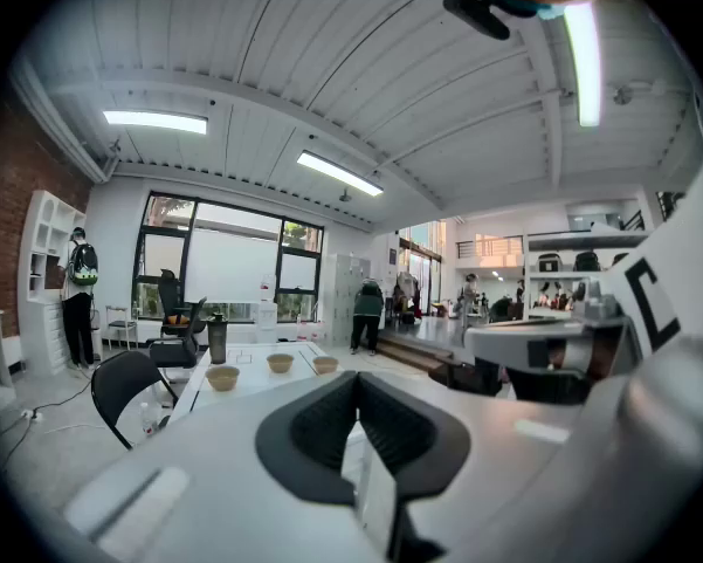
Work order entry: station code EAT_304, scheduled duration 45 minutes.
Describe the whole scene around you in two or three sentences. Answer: I'm in a bright room with a white ribbed ceiling, long ceiling lights and a large dark-framed window. My dark gripper is in the foreground, with a white table holding bowls and a tall dark vessel beyond it, and black chairs nearby. Further back there are people standing, white shelves and steps up to a raised area.
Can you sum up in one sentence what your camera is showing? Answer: A wide fisheye view of a bright indoor room, with a dark gripper in front of me, a white table with bowls on it, chairs, and a few people in the background.
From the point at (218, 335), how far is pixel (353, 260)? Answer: 308 centimeters
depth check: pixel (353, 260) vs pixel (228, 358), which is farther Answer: pixel (353, 260)
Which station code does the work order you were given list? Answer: EAT_304
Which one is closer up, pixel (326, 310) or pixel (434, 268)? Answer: pixel (326, 310)
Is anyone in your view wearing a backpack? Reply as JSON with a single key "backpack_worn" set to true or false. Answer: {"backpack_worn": true}
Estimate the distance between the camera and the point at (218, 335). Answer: 61 centimeters
